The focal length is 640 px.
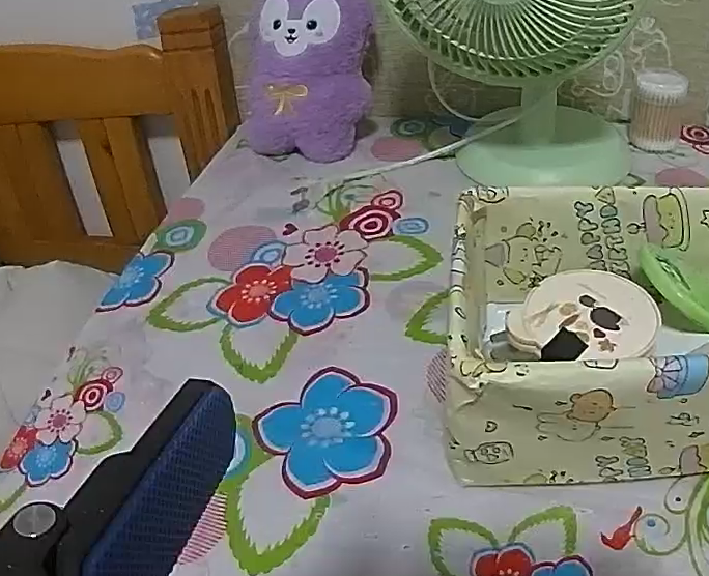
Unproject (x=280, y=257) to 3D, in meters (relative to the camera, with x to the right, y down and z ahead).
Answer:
(-0.061, -0.024, 0.521)

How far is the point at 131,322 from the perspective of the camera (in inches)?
18.81

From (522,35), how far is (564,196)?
0.470 feet

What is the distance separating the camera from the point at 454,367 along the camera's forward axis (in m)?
0.27

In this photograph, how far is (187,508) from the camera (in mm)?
95

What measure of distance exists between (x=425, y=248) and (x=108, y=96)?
484mm

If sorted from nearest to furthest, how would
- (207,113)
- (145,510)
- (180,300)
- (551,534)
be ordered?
(145,510), (551,534), (180,300), (207,113)

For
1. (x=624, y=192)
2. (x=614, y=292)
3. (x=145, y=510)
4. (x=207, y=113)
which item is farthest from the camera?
(x=207, y=113)

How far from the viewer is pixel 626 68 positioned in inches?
24.51

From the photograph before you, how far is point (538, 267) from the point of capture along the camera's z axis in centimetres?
40.1

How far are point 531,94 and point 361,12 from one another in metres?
0.19

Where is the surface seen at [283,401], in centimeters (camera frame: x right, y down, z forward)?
(-4.6, 7.2, 40.1)

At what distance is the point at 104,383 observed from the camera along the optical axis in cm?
42.7

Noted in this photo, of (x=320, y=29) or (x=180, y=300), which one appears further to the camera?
(x=320, y=29)

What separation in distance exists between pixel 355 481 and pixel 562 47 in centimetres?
33.4

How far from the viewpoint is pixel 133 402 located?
16.18 inches

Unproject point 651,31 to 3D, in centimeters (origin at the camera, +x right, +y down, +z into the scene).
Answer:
(31.3, -27.4, 59.0)

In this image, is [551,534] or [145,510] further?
[551,534]

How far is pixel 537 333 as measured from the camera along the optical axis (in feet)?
1.03

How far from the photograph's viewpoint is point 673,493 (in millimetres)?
301

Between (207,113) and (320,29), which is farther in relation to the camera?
(207,113)

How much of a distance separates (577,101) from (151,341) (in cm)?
51.2

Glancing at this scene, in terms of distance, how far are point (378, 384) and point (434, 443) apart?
59mm
